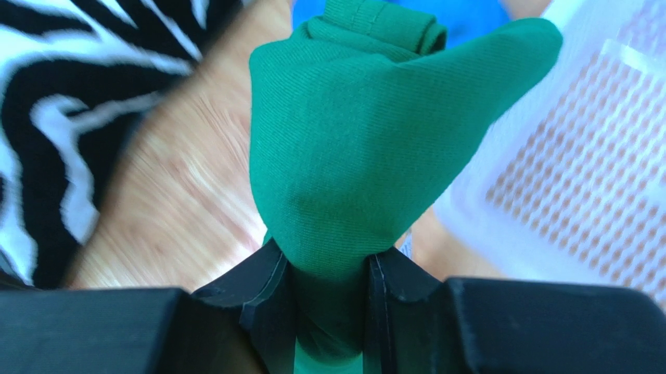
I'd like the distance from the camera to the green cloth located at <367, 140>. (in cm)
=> 9.5 centimetres
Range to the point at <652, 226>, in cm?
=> 29.4 centimetres
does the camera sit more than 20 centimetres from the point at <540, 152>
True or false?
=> true
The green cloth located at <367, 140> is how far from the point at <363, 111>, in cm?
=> 0.8 centimetres
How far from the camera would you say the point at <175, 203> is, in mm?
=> 444 millimetres
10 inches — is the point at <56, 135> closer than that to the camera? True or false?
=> false
